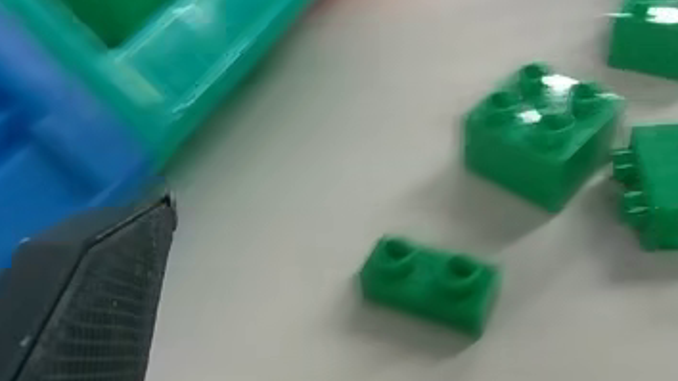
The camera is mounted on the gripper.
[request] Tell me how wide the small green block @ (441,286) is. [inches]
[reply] 0.6 inches
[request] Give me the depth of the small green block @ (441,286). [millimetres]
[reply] 172 millimetres
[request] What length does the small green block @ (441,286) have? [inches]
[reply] 1.2 inches
